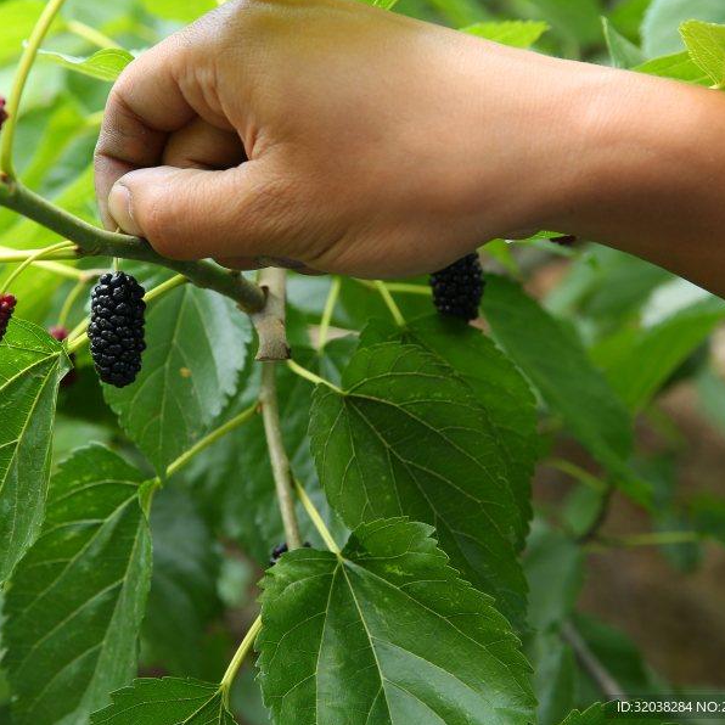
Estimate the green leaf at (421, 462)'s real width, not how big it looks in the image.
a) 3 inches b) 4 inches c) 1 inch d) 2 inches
d) 2 inches
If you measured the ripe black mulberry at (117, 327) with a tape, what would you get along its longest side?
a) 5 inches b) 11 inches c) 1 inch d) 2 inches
c) 1 inch
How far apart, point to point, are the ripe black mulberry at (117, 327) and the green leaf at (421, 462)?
3 inches
